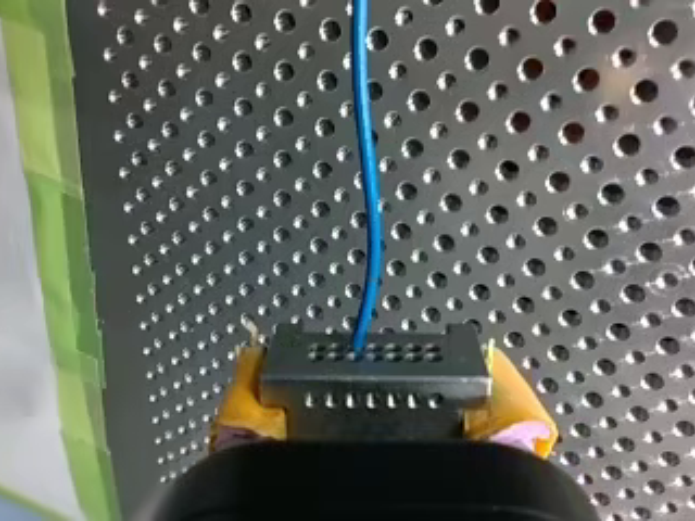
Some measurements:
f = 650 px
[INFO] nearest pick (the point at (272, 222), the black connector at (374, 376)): the black connector at (374, 376)
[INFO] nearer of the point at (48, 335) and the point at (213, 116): the point at (213, 116)
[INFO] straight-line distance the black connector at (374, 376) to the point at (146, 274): 28.7 cm
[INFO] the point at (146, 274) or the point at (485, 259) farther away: the point at (146, 274)
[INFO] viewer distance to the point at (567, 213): 26.2 cm
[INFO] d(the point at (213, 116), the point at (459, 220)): 12.2 cm
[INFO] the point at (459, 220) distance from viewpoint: 28.1 cm
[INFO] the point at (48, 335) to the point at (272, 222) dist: 21.4 cm
